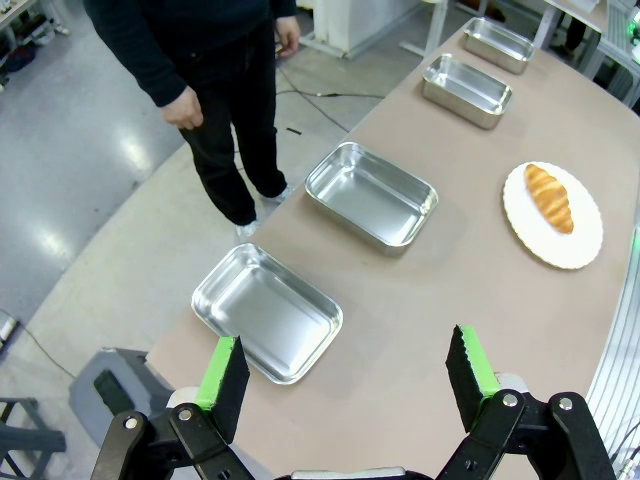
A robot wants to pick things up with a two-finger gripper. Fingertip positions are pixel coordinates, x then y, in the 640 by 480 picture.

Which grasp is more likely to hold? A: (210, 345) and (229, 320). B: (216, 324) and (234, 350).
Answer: A

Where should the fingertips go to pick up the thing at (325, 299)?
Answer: [[278, 291], [291, 260]]

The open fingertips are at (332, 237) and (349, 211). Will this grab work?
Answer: Yes

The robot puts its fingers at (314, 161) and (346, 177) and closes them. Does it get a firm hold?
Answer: Yes

